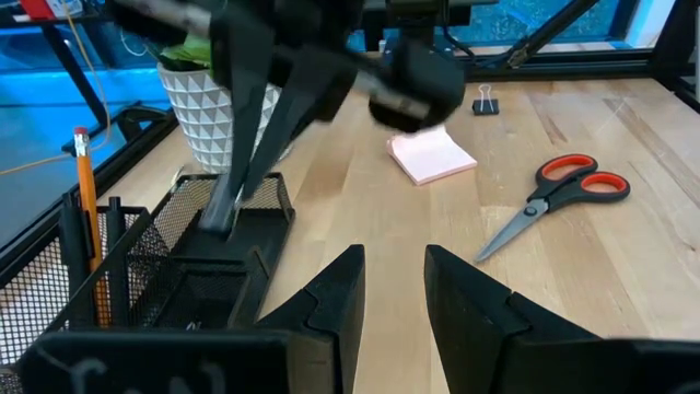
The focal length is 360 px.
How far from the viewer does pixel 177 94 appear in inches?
14.07

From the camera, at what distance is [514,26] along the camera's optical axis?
264.4 cm

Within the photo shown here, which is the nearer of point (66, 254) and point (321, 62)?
point (321, 62)

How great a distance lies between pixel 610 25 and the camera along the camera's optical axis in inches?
89.57

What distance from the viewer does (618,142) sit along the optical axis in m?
0.403

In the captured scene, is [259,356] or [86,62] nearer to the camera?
[259,356]

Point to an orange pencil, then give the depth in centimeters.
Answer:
(88, 181), 21.9 centimeters

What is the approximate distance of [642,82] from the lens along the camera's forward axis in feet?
1.689

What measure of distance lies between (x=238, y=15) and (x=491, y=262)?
9.77 inches

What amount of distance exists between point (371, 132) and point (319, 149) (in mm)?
73

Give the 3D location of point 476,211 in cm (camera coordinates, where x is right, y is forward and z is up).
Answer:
(11.7, 33.6, -1.0)

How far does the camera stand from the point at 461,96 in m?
0.197

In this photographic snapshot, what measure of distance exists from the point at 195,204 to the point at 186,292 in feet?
0.375

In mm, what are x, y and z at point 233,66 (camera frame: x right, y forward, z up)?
(-58, 171, 65)

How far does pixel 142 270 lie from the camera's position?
240mm

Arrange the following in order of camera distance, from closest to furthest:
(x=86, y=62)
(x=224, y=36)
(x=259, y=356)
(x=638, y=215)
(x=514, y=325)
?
(x=259, y=356) → (x=514, y=325) → (x=224, y=36) → (x=638, y=215) → (x=86, y=62)

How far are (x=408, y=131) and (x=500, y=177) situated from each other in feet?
0.588

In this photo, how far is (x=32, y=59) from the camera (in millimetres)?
3007
